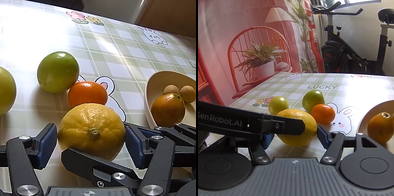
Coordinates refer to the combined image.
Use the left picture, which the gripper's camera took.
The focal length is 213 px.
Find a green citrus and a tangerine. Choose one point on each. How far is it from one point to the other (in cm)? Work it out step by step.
Green citrus: pixel (58, 72), depth ≈ 22.0 cm
Tangerine: pixel (88, 93), depth ≈ 21.9 cm
Offset in the image plane ≈ 3.8 cm
Depth offset = 22.0 - 21.9 = 0.1 cm
Straight-line distance = √(offset in the image plane² + depth offset²) = √(3.8² + 0.1²) = 3.8 cm
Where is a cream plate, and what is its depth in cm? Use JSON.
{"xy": [151, 85], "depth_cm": 29.0}
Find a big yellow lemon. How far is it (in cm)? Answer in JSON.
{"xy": [91, 130], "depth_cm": 13.9}
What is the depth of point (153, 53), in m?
0.427
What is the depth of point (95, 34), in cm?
39.3
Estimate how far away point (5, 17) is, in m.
0.323
